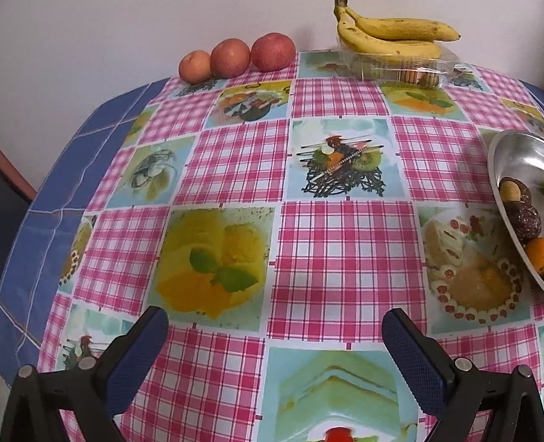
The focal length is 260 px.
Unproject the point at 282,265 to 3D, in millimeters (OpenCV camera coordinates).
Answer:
(9, 36, 208)

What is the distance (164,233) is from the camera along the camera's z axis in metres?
0.251

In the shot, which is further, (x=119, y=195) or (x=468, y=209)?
(x=119, y=195)

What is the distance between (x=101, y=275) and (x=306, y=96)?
0.345 metres

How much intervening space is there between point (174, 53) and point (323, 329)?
0.598 meters

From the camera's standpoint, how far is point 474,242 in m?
0.178

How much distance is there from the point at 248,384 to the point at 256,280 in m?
0.083

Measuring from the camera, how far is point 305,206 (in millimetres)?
233

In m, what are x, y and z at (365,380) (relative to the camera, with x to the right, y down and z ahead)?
(0.065, 0.110, 0.145)

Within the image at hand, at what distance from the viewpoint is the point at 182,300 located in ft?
0.680

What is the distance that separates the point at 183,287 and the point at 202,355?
6.4 centimetres

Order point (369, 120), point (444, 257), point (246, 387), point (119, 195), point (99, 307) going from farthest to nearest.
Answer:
point (119, 195) → point (369, 120) → point (99, 307) → point (444, 257) → point (246, 387)

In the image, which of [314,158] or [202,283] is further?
[314,158]

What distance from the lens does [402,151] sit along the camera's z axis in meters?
0.246

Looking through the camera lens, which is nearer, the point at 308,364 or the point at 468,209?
the point at 308,364

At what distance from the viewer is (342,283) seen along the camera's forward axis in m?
0.189

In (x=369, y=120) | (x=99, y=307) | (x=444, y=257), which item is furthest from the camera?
(x=369, y=120)

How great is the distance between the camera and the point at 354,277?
0.189m

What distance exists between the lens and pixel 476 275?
16.3 cm

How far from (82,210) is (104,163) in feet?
0.318

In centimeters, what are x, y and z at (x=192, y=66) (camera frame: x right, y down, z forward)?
(-14.9, -29.1, 40.3)

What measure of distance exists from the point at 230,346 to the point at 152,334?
10.8cm

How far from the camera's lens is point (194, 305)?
0.203 m
